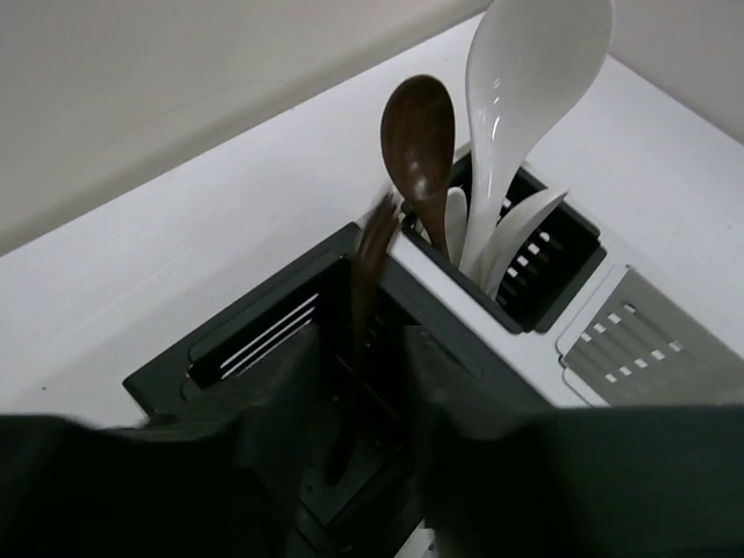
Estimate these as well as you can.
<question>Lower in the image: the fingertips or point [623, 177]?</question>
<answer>the fingertips</answer>
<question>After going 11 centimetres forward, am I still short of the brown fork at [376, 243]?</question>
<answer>no</answer>
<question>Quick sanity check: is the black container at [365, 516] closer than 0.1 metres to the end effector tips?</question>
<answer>yes</answer>
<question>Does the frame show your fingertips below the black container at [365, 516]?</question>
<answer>no</answer>
